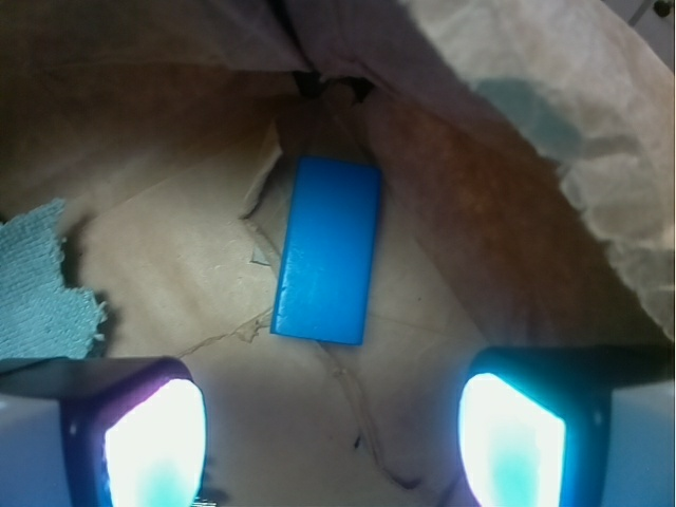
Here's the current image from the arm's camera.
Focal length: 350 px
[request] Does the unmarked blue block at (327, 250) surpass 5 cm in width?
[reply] no
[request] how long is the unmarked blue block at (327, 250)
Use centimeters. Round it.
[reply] 6 cm
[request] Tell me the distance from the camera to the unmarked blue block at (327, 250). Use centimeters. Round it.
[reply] 12 cm
